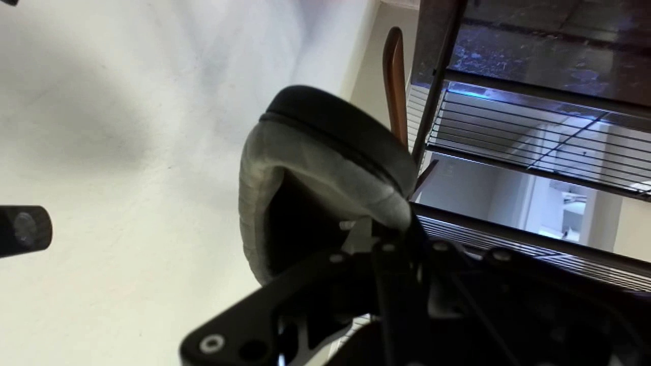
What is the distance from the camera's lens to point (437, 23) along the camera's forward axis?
1.878 ft

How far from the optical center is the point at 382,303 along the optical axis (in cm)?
9.2

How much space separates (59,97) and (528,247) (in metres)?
0.497

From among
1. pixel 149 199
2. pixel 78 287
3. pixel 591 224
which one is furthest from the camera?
pixel 591 224

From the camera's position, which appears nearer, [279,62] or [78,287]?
[78,287]

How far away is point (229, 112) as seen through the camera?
60.5cm

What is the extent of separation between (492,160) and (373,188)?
65.7 cm

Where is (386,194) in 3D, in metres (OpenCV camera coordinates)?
(0.022, 0.003, 0.137)

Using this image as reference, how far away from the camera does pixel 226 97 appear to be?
0.588m

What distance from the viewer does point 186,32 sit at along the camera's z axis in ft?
1.491

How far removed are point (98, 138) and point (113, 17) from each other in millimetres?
114

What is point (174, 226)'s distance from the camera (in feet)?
1.770

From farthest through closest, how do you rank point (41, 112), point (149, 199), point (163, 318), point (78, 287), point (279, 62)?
point (279, 62) → point (163, 318) → point (149, 199) → point (78, 287) → point (41, 112)

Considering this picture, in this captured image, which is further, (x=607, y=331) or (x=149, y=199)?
(x=149, y=199)

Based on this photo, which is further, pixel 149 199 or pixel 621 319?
pixel 149 199

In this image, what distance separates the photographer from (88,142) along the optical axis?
14.04 inches

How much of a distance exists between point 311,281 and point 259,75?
624 millimetres

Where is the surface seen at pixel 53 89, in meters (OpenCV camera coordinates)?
(-0.227, -0.080, 0.310)

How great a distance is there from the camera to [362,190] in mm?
134

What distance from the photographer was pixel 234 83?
0.599 metres

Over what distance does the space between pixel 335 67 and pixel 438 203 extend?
216.5 centimetres

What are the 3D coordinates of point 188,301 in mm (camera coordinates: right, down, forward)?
(-239, 201, 646)

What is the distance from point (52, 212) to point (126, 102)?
13.0 cm
